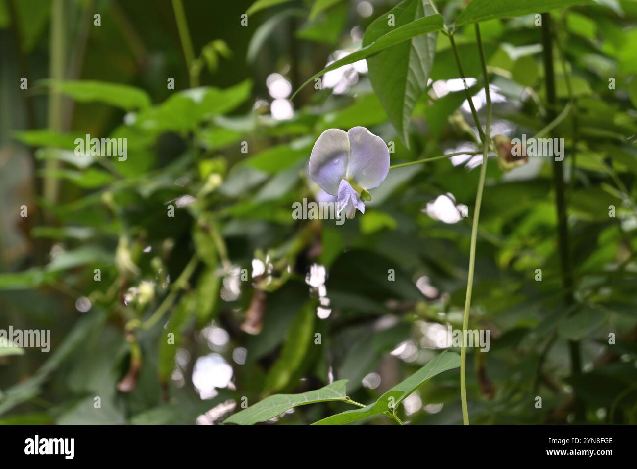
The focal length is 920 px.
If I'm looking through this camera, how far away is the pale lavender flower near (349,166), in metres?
approx. 0.288m
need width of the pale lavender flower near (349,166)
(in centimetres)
approx. 2.5cm
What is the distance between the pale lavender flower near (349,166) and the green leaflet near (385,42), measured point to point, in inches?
approx. 1.6in
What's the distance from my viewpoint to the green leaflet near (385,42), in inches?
approx. 11.1in
